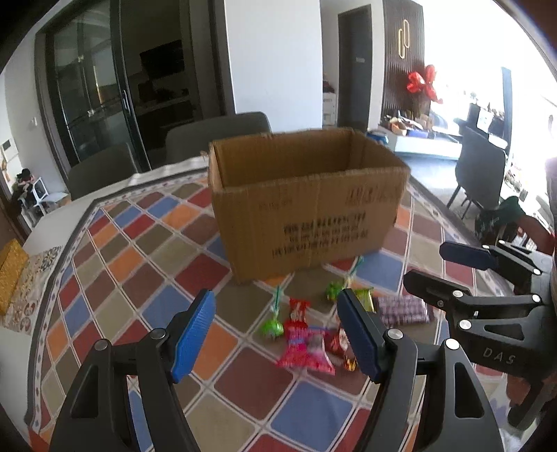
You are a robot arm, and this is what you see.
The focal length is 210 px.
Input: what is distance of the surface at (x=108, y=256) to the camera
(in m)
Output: 0.339 metres.
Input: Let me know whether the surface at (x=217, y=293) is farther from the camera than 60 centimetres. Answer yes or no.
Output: No.
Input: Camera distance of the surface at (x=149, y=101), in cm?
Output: 245.1 centimetres.
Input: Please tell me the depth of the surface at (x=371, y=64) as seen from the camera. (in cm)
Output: 182.1 centimetres.
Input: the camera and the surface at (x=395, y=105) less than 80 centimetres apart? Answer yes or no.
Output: No.
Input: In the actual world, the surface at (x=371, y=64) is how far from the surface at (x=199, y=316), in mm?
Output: 3055 millimetres.
